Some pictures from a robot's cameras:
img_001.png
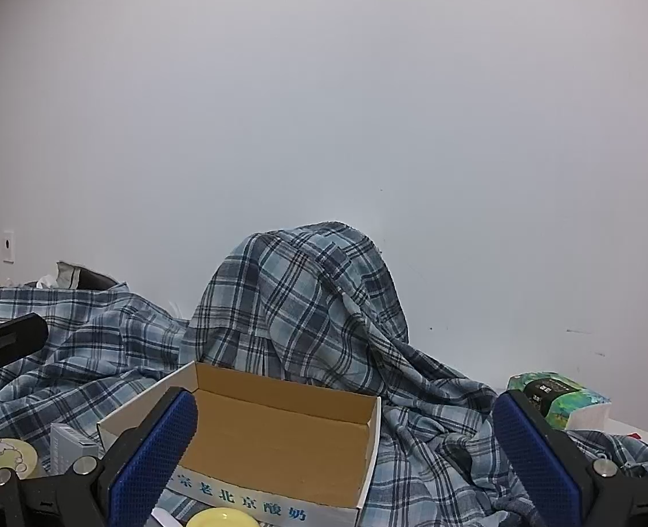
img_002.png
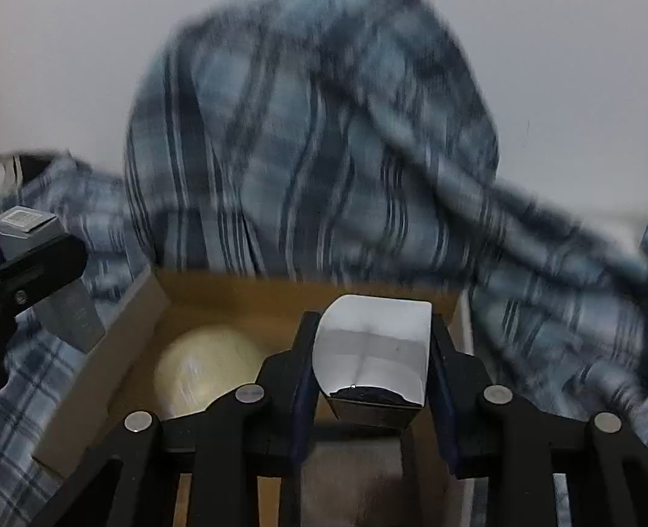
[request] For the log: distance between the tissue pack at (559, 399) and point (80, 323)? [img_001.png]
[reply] Around 0.686 m.
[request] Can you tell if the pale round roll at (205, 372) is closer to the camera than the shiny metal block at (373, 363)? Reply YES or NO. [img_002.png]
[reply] NO.
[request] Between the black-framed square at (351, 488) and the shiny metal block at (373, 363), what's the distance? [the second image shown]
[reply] Looks like 0.121 m.
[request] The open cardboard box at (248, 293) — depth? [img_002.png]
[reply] Estimated at 0.268 m.
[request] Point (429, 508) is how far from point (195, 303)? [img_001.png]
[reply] Around 0.509 m.
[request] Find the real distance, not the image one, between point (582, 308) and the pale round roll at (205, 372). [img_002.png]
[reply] Just about 0.212 m.
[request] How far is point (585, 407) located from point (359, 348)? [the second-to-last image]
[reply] About 0.302 m, straight-line.
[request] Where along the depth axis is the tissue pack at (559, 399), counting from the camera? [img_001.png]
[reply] About 0.346 m.
